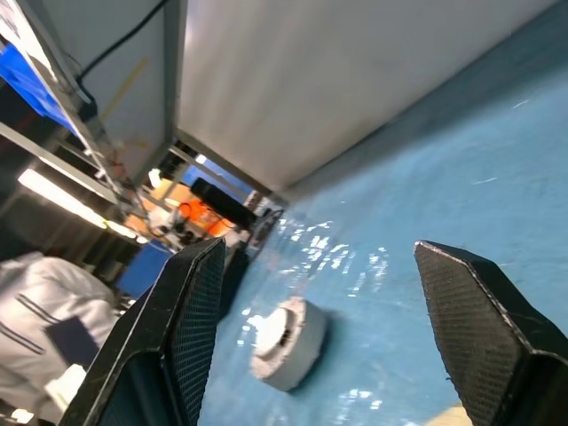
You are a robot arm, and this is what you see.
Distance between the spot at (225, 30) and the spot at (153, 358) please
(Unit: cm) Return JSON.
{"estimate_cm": 65.2}
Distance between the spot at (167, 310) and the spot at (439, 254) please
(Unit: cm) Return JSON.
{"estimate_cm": 6.8}
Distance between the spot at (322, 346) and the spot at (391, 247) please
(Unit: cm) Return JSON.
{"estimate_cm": 12.1}
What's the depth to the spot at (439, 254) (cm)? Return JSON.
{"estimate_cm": 9.1}
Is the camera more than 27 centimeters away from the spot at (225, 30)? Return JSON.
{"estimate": true}
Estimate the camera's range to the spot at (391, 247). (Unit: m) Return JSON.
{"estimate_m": 0.348}
